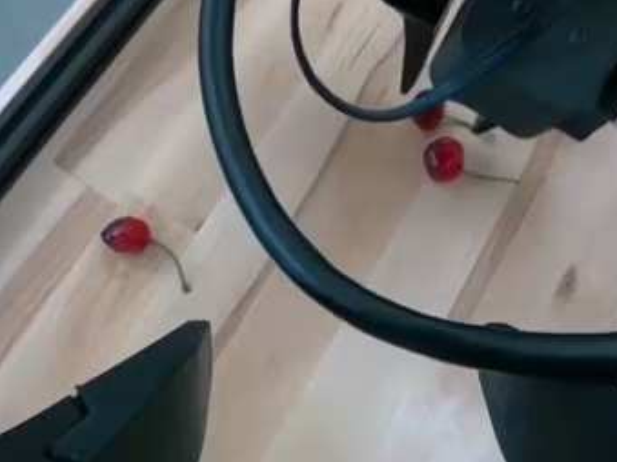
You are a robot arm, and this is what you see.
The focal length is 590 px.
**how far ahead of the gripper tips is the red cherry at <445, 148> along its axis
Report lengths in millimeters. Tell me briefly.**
About 211 mm along the axis.

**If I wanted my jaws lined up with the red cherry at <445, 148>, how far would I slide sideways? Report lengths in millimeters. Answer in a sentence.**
My estimate is 68 mm right.

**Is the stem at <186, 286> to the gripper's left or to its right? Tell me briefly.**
Left.

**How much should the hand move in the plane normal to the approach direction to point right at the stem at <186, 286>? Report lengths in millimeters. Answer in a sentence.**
Go 65 mm left and 67 mm down.

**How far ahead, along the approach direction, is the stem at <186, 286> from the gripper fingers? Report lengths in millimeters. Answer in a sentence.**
I'd say 178 mm.

